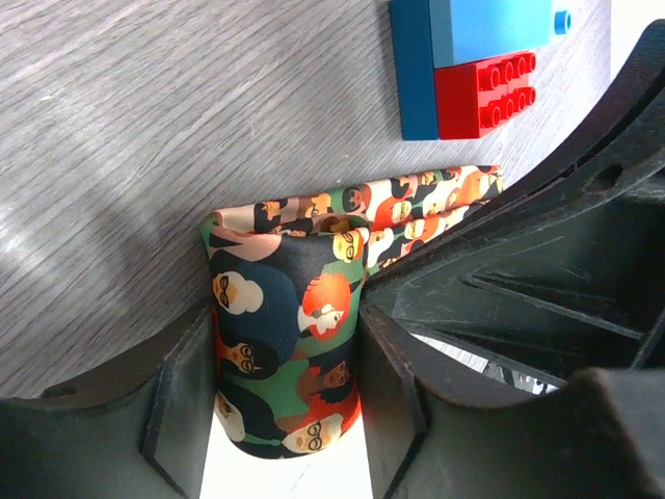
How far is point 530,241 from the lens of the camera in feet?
0.440

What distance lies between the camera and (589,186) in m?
0.120

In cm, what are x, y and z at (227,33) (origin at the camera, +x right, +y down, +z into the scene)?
(-3.4, -7.0, 14.2)

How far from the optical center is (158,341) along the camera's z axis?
9.8 centimetres

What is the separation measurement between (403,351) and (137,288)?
82mm

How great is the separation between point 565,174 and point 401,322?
66 millimetres

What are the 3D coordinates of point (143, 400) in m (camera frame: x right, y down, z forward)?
(-0.030, 0.024, 0.068)

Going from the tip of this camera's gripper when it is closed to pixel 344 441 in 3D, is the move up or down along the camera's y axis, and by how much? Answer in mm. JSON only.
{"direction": "down", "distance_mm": 79}

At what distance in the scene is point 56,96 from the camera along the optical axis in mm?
106

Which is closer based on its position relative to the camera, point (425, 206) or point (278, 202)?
point (278, 202)

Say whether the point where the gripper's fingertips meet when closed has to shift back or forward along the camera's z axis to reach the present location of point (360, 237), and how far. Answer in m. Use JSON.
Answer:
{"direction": "back", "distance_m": 0.024}

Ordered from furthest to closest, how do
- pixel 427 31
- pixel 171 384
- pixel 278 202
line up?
pixel 427 31 > pixel 278 202 > pixel 171 384

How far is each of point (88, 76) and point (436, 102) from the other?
15.0cm

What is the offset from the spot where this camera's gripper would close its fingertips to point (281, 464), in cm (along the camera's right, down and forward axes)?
(-0.6, 7.5, 4.5)

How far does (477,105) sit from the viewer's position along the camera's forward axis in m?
0.200

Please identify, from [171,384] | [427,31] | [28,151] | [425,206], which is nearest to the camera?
[171,384]

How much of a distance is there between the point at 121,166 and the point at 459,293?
109mm

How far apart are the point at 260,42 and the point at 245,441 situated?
0.420ft

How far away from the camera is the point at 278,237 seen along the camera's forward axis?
0.360ft

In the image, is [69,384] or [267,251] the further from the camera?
[267,251]

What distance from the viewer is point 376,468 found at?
0.108 meters

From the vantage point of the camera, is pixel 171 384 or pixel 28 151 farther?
pixel 28 151

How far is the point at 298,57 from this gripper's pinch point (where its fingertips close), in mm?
92

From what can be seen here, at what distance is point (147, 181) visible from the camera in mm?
128

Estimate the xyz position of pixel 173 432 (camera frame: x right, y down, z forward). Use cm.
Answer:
(-3.1, 3.6, 8.5)

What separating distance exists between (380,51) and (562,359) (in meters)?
0.146

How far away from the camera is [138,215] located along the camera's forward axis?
0.419 feet
